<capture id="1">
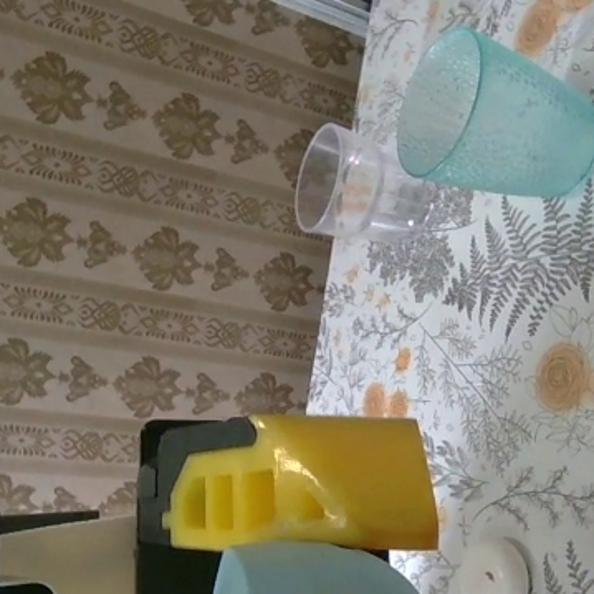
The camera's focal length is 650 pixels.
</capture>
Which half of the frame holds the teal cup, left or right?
right
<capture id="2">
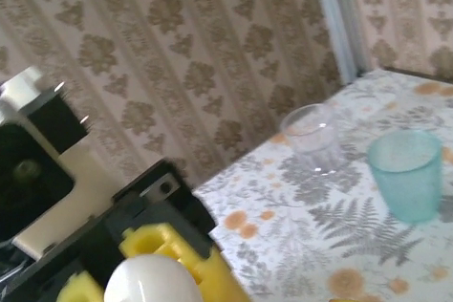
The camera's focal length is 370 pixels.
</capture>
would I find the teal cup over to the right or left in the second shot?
right
